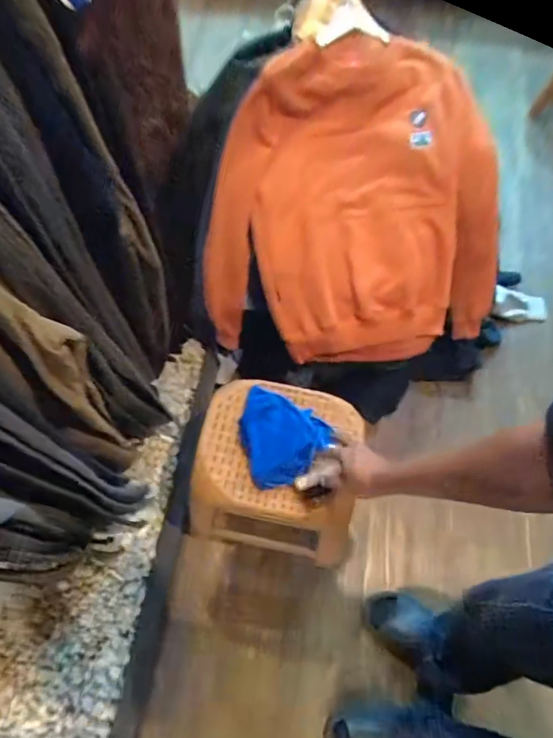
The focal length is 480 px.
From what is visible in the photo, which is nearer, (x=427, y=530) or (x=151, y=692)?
(x=151, y=692)

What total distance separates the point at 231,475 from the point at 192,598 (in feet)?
1.613

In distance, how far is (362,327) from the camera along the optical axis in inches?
41.03

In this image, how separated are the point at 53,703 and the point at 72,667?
0.072 meters

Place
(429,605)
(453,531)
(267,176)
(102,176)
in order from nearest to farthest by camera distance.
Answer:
(102,176), (267,176), (429,605), (453,531)

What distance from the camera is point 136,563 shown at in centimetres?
116.3

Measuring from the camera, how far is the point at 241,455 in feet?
2.996

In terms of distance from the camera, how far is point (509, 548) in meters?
1.404

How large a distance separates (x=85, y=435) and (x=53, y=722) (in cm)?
67.4

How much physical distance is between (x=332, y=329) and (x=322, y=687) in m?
0.846

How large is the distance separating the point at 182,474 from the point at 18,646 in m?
0.526

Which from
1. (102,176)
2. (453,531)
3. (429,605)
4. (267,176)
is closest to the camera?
(102,176)

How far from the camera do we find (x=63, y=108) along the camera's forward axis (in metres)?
0.553

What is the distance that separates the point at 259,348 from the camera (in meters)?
1.309

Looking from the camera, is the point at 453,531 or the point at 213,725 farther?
the point at 453,531

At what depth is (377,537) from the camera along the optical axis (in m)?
1.434

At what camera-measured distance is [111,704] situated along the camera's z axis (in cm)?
105.4

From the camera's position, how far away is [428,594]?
3.899 ft

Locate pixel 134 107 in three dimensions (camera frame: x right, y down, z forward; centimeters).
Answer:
(-31.2, -57.7, 106.2)

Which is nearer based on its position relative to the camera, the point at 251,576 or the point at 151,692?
the point at 151,692

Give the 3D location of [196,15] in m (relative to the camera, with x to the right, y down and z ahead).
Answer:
(-0.271, -1.197, 1.628)

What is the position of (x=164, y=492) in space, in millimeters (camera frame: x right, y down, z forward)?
(-290, 318, 1241)

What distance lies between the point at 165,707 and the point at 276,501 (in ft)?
1.951
